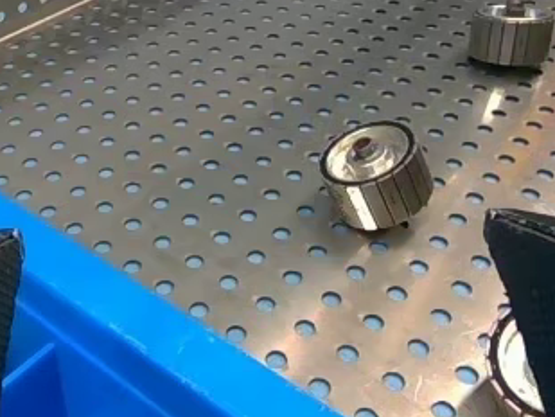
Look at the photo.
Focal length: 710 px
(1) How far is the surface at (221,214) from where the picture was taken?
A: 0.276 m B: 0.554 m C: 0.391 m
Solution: A: 0.276 m
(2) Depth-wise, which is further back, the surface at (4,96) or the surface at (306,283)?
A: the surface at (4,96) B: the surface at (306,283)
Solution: A: the surface at (4,96)
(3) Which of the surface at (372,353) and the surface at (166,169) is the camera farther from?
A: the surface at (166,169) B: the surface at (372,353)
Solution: A: the surface at (166,169)
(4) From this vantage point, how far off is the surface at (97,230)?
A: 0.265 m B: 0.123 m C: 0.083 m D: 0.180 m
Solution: A: 0.265 m
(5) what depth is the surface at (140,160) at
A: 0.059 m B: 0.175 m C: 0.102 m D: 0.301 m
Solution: D: 0.301 m
